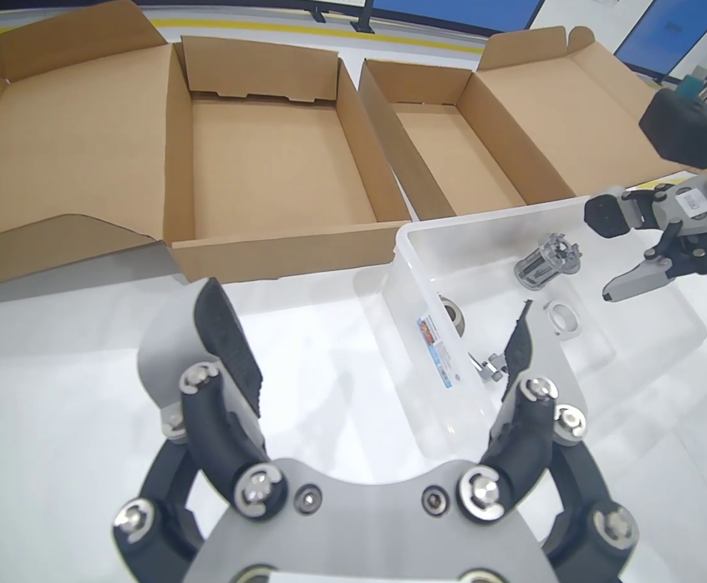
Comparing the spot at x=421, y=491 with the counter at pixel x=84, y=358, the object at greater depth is the counter at pixel x=84, y=358.
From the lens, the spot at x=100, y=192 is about 23.4 cm away.
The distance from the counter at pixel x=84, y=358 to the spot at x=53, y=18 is 35.8 cm.
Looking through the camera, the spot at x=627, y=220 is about 28.8 cm away.
